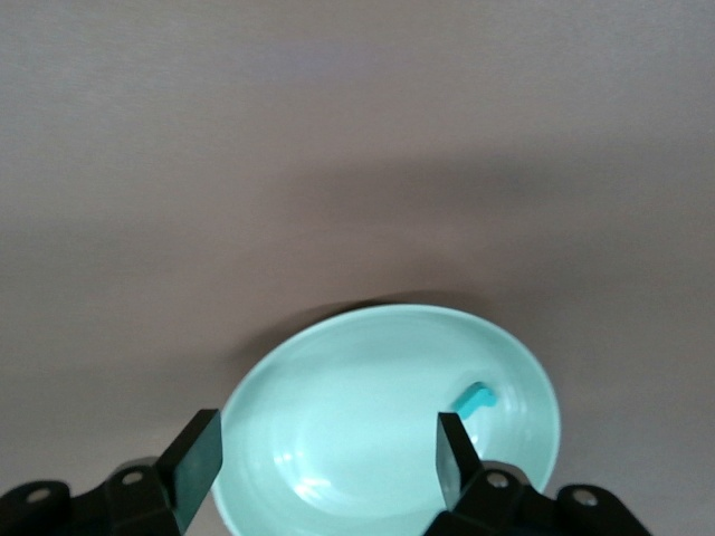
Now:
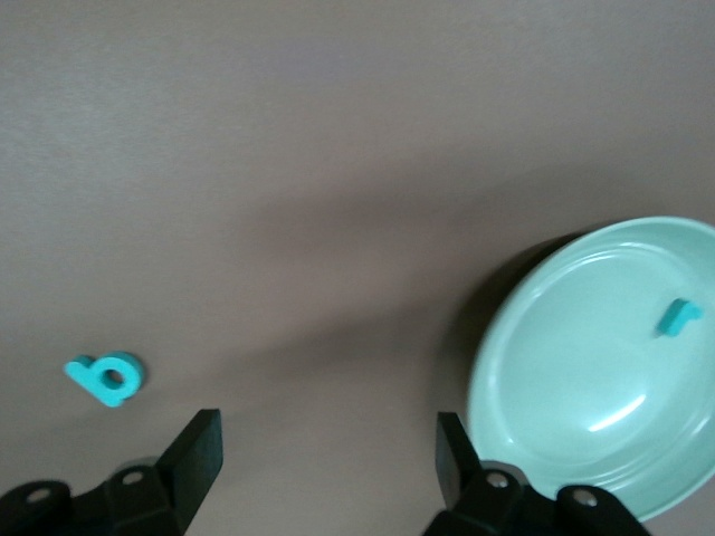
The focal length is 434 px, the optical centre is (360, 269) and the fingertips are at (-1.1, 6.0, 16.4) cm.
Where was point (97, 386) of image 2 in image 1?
out of view
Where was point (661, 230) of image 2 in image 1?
[466, 324]
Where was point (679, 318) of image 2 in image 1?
[472, 402]
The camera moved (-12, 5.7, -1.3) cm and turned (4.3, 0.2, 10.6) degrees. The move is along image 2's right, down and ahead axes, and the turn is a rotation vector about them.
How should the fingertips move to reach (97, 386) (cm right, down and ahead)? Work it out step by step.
In image 1: out of view, so can't triangulate
Depth ~ 21.2 cm
Right of the camera ~ -13.0 cm
Down from the camera ~ 5.8 cm
From the fingertips = (right, down, depth) - fingertips = (-13.0, 5.8, 21.2) - (-1.1, 6.0, 16.4) = (-11.9, -0.2, 4.8) cm
Is that point where the fingertips would close? no
